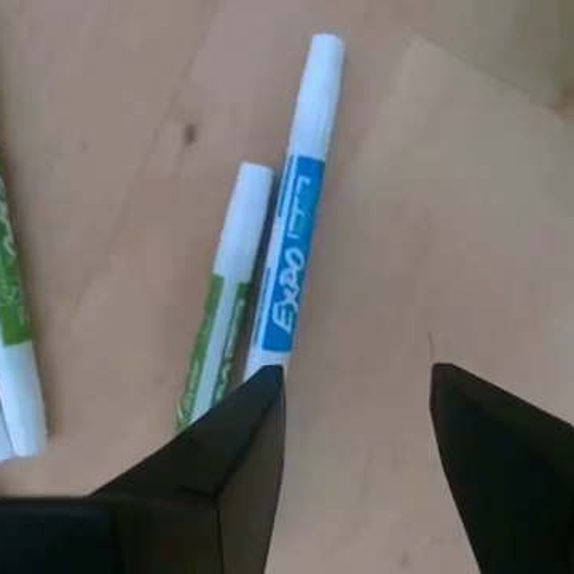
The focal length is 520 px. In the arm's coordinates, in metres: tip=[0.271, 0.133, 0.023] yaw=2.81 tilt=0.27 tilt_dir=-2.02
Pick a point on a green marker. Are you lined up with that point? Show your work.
Green marker: at (217, 303)
Spot straight below the gripper: (341, 359)
Offset right in the image ≈ -0.031 m
Offset up in the image ≈ 0.015 m
Image right, in the arm's axes = (cos(yaw), sin(yaw)) = (cos(2.81), sin(2.81)) = (-0.946, 0.326)
Image up, in the arm's axes = (-sin(yaw), cos(yaw)) = (-0.326, -0.946)
Move = offset right * image right + offset up * image up = -0.031 * (-0.946, 0.326) + 0.015 * (-0.326, -0.946) = (0.024, -0.024) m
Target = tip + move = (0.271, 0.133) + (0.024, -0.024) = (0.295, 0.109) m
Distance to move = sqrt(0.024^2 + (-0.024)^2) = 0.034 m
Lined up (within 0.02 m)? 0.034 >= 0.02, so no
